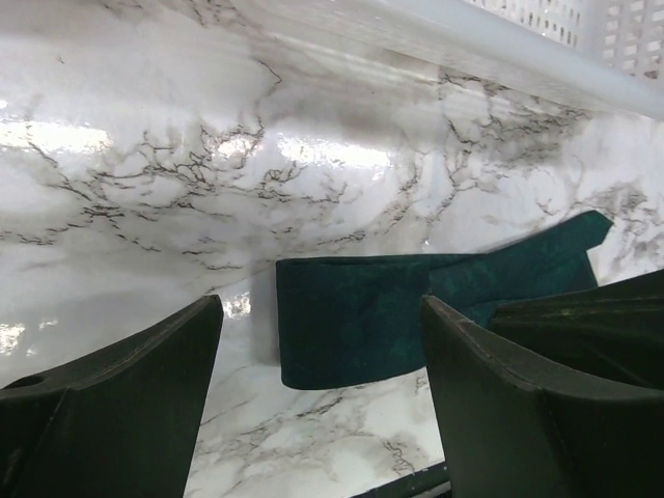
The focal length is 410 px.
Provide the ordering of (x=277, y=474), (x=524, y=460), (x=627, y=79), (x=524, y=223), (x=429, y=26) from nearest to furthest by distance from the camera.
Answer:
(x=524, y=460), (x=429, y=26), (x=627, y=79), (x=277, y=474), (x=524, y=223)

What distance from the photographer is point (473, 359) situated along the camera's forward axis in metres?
0.091

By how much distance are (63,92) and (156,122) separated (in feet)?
0.114

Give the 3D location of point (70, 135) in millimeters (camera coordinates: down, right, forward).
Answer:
(-48, -107, 162)

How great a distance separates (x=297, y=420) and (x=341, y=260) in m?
0.096

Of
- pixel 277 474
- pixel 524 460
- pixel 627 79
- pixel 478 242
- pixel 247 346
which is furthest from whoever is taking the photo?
pixel 478 242

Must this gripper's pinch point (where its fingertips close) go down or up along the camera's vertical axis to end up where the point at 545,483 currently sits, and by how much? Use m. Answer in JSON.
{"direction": "down", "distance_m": 0.019}

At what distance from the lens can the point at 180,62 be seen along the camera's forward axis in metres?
0.179

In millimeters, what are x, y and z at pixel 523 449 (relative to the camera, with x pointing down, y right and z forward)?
(33, 32, 68)

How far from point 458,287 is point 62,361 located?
223 mm

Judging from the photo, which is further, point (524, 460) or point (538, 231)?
point (538, 231)

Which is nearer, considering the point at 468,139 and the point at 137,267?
the point at 137,267

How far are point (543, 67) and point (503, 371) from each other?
0.114 meters

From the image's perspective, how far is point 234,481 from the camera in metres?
0.220

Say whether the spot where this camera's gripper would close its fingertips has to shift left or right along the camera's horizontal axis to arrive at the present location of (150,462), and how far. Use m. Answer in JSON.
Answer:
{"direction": "left", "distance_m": 0.037}

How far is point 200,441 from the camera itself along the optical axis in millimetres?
207

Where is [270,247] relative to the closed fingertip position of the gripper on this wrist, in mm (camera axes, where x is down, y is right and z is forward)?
(-22, -27, 63)

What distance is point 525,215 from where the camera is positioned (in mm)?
314

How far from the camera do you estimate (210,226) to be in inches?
7.67

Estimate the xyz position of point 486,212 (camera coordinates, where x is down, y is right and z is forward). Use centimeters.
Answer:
(-3.0, 10.9, 29.1)

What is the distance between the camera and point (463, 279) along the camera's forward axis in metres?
0.272

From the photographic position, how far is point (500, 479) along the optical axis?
7.8 centimetres

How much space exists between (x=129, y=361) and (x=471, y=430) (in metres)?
0.078

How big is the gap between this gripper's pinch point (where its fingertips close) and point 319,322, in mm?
43

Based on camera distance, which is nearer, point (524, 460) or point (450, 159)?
point (524, 460)

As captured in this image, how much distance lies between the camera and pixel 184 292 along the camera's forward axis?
0.633ft

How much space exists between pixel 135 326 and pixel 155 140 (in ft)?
0.275
